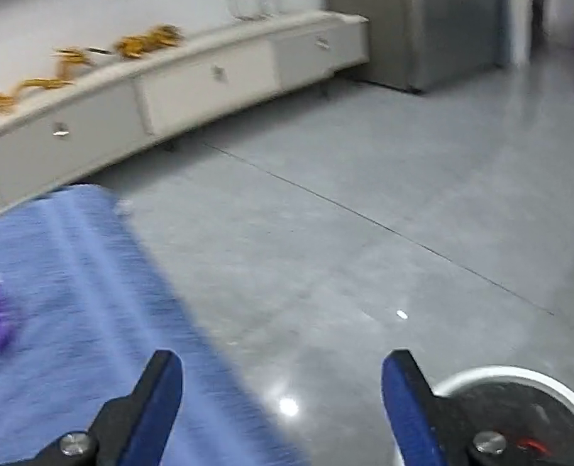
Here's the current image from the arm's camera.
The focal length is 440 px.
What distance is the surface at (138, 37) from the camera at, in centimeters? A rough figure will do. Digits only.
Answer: 147
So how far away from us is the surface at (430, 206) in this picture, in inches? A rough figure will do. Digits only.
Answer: 48
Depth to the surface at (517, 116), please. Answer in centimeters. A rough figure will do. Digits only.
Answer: 175
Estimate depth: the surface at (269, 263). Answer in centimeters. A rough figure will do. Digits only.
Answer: 109
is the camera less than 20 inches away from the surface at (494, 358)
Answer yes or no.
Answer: no
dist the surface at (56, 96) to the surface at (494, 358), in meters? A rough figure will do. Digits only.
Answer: 1.44
